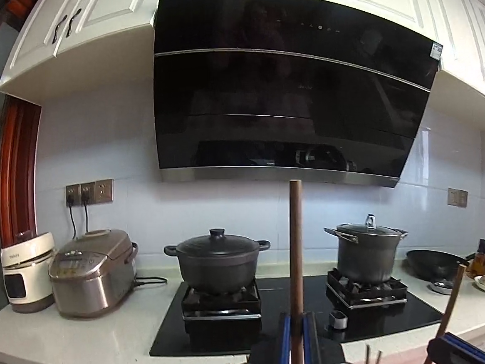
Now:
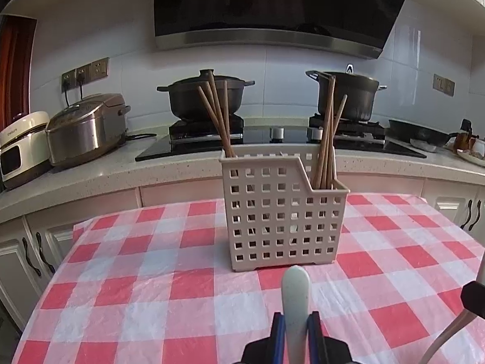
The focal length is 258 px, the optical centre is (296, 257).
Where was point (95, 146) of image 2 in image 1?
[104, 306]
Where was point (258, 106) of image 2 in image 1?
[272, 252]
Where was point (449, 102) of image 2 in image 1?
[463, 215]
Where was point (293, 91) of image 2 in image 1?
[307, 233]
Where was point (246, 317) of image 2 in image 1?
out of view
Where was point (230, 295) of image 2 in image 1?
out of view
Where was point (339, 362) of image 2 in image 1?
on the gripper
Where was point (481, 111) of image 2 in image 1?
out of view
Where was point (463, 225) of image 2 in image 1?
out of view
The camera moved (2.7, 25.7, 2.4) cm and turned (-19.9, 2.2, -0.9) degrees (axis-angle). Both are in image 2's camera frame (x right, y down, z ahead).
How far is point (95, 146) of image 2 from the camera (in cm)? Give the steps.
Same point in image 1: (104, 306)
Lens distortion: too large to triangulate
Depth ≈ 53.9 cm
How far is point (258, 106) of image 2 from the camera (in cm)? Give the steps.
Same point in image 1: (272, 252)
Lens distortion: too large to triangulate
Depth ≈ 93.2 cm
